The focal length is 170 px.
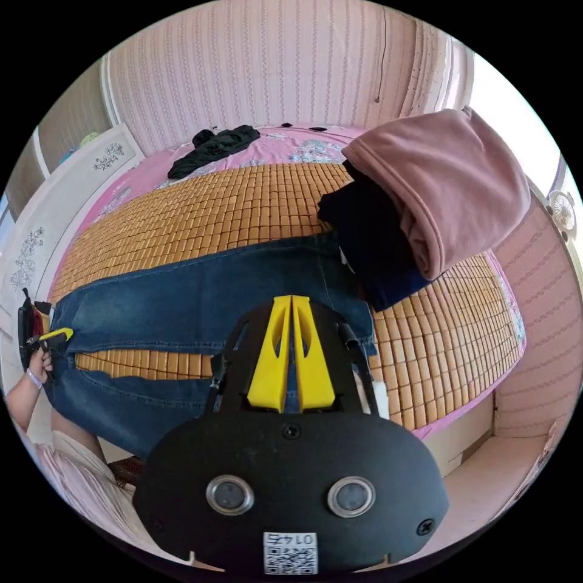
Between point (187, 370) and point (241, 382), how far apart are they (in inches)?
9.90

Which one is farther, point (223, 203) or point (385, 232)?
point (223, 203)

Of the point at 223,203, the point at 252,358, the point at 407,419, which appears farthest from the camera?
the point at 223,203

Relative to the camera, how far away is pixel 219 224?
15.43 inches

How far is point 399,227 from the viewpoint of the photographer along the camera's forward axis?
20.1cm

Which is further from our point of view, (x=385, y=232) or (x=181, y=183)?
(x=181, y=183)

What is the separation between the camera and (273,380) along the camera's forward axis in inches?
2.59

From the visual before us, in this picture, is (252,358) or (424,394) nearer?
(252,358)

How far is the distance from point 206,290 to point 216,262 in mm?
65

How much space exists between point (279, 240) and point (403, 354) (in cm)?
32.1

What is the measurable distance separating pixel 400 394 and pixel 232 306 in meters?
0.32

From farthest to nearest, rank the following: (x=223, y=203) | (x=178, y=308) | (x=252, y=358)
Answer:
(x=223, y=203)
(x=178, y=308)
(x=252, y=358)

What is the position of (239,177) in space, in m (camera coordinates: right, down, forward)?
(-0.193, -0.431, 0.505)

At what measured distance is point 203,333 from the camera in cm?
26.5

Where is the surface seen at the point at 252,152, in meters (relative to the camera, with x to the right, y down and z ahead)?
(-0.200, -0.712, 0.640)

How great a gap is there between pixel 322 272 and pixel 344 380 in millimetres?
258

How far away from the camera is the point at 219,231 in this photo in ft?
1.25

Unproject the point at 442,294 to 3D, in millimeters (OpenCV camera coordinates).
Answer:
(331, -7, 292)

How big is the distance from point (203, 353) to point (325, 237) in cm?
32.0

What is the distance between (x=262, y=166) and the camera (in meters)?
0.54

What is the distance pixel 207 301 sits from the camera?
290 millimetres

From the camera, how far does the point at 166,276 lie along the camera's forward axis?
319 mm

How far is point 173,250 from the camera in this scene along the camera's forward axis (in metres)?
0.36
